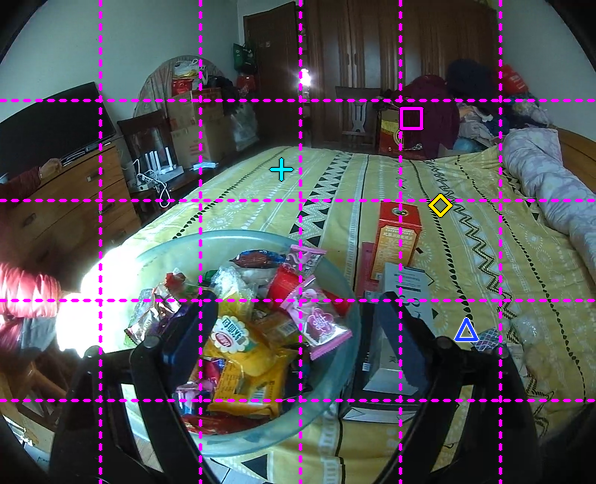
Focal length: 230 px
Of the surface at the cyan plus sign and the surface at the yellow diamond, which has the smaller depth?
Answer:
Going with the surface at the yellow diamond.
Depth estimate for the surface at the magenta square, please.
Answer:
About 133.7cm.
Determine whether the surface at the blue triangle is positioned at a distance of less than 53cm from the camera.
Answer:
yes
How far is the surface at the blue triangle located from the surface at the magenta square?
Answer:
I get 154.0cm.
